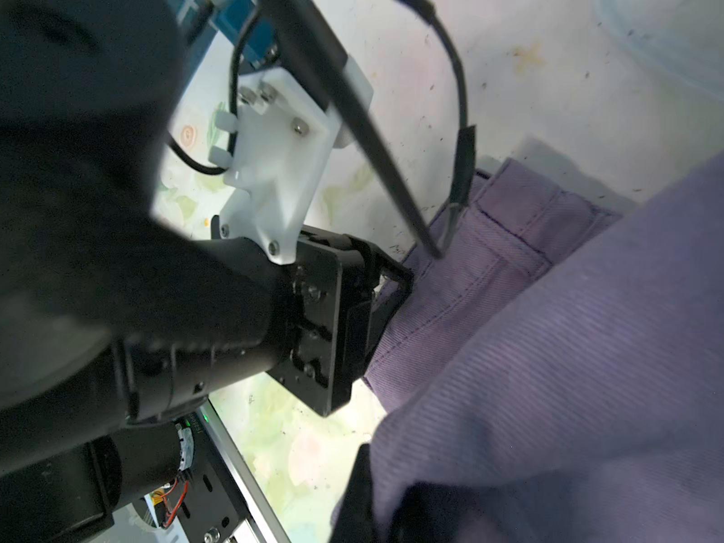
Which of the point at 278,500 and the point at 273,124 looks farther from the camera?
the point at 278,500

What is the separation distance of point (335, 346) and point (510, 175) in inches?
5.29

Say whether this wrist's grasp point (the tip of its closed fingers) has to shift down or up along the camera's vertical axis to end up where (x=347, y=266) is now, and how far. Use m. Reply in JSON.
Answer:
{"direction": "up", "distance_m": 0.055}

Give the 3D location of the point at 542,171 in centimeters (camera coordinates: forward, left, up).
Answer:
(19.3, -11.7, 6.0)

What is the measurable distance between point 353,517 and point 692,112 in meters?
0.249

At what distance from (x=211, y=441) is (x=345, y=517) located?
0.278m

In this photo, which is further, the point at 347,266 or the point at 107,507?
the point at 107,507

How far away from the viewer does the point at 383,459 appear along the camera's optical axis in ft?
0.241

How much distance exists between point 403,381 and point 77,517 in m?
0.218

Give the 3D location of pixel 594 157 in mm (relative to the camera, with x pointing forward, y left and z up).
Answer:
(182, -142, 65)

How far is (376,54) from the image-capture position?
0.834ft

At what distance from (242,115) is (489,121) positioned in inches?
6.48

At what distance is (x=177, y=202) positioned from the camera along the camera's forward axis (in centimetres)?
34.9

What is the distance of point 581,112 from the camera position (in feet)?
0.614

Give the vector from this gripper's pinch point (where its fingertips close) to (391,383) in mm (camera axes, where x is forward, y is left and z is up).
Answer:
(103, -16, -15)

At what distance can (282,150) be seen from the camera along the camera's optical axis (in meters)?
0.121

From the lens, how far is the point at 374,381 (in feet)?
0.663

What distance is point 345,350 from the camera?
130 millimetres

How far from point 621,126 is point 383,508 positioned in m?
0.228

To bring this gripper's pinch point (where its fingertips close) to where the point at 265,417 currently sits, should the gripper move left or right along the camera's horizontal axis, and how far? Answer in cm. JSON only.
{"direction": "left", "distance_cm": 8.7}

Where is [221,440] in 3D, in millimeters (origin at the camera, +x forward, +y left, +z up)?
(288, 130, -149)

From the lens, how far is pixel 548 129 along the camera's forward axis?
0.194 metres

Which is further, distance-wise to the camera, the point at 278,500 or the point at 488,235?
the point at 278,500

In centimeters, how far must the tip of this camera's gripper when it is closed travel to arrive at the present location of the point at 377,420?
14.1

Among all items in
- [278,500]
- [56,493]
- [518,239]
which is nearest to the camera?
[518,239]

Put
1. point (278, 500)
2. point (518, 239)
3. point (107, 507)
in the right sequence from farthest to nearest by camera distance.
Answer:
point (278, 500)
point (107, 507)
point (518, 239)

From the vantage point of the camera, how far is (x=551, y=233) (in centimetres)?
16.4
